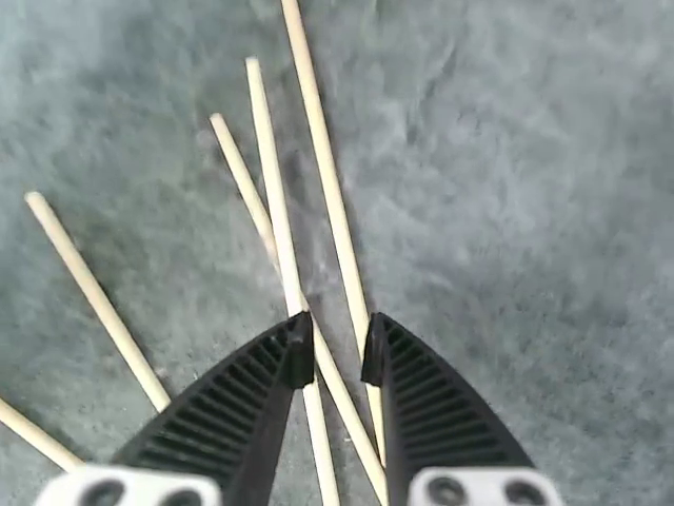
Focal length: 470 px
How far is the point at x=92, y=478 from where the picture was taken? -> It's 7.2 cm away.
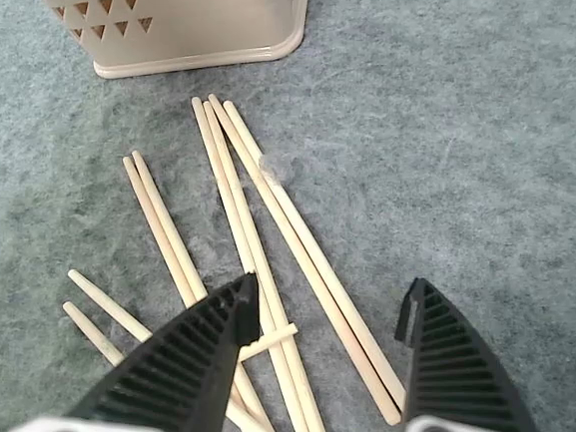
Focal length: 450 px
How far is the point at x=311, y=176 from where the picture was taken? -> It's 22.1 cm away.
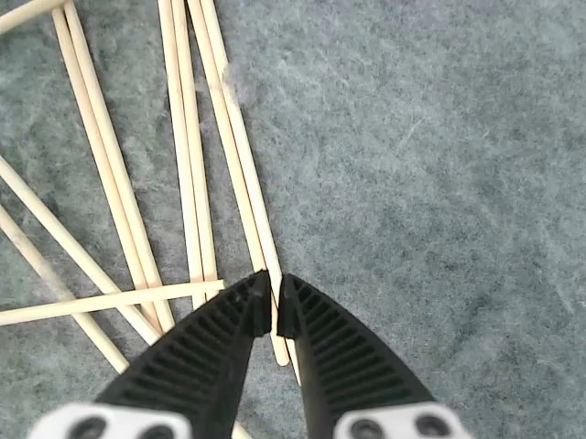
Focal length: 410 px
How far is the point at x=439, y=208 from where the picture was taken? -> It's 19.2 cm away.
